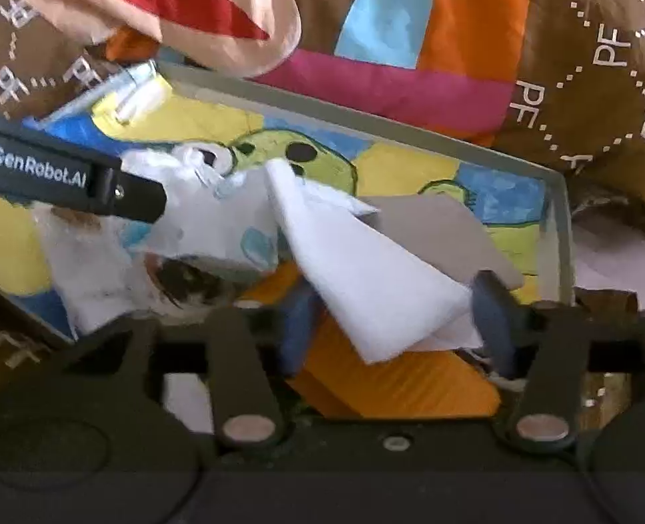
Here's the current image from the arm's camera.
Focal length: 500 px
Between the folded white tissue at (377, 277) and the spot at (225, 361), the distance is 76 mm.
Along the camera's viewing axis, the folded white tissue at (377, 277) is 148 mm out.
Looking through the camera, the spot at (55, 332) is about 197 mm away.
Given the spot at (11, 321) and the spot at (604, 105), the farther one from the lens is the spot at (604, 105).
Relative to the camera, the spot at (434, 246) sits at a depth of 234 mm.
